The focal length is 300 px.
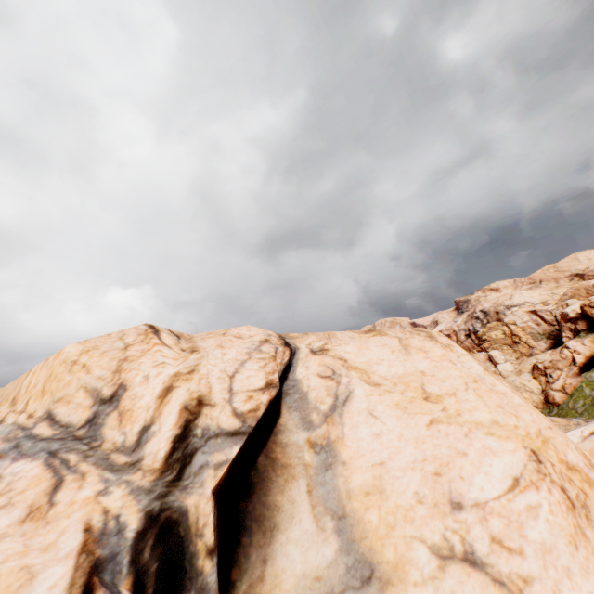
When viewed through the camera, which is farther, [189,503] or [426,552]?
[426,552]

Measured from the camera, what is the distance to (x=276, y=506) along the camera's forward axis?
5.64 metres

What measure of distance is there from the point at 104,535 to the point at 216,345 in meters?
3.96

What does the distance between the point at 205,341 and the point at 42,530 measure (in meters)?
4.66

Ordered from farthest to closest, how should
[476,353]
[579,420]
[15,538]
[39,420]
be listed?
1. [476,353]
2. [579,420]
3. [39,420]
4. [15,538]

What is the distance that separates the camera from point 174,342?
748 cm

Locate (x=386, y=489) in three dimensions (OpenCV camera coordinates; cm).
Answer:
(181, 389, 600)

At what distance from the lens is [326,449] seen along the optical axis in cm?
663

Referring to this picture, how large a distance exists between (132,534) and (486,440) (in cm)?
745

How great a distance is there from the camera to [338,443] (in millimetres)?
6770

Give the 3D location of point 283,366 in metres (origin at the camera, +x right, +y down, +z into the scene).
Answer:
(-0.37, 1.90, 8.15)

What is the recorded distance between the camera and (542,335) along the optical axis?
44.1 meters

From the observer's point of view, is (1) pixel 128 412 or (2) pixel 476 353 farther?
(2) pixel 476 353

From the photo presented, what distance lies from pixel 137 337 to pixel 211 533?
4.25 metres

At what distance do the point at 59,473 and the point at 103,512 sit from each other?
979 millimetres

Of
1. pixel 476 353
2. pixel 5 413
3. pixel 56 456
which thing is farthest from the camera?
pixel 476 353

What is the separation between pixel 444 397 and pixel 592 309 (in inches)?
1668

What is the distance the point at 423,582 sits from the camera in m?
4.91

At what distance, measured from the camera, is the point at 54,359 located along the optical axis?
6.18 meters

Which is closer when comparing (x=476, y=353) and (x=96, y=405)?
(x=96, y=405)

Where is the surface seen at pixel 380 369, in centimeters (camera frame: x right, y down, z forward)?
(249, 216, 880)

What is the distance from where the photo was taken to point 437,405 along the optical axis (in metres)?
7.88

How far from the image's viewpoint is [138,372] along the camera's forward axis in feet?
18.7
